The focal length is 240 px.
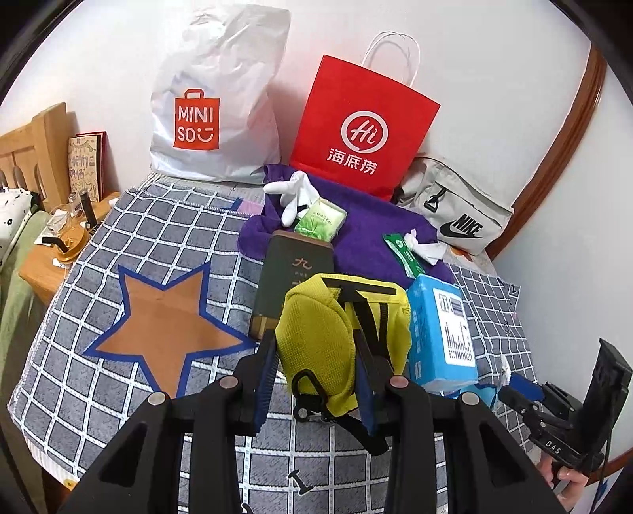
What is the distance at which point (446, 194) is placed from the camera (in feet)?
1.512

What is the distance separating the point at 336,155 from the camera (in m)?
0.421

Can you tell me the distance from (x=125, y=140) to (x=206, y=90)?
0.429m

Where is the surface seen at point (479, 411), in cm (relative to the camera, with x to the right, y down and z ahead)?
(5.3, 4.3, 5.4)

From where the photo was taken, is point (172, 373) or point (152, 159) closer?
point (172, 373)

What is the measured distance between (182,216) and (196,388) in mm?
257

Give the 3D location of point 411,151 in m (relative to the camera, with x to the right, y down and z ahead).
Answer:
(0.191, -0.238, 0.399)

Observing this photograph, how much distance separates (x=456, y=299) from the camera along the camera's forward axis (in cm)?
32.2

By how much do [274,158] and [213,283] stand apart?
0.280m

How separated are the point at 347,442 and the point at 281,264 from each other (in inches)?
8.15

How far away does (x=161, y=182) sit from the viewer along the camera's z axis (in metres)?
0.352

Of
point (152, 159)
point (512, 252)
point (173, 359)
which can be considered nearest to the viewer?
point (173, 359)

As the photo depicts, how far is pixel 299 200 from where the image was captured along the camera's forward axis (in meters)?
0.402

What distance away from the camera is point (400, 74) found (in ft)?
1.198

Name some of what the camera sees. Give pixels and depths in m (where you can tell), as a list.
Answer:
- yellow pouch [340,328]: 0.104 m
- white bag [206,111]: 0.271 m
- white glove [297,194]: 0.394 m
- checked blanket [74,389]
- green wipe sachet [404,253]: 0.435 m
- dark box [293,277]: 0.250 m

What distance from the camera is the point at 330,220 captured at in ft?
1.202

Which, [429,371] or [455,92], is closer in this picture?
[429,371]

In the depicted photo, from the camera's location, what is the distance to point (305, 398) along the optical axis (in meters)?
0.112
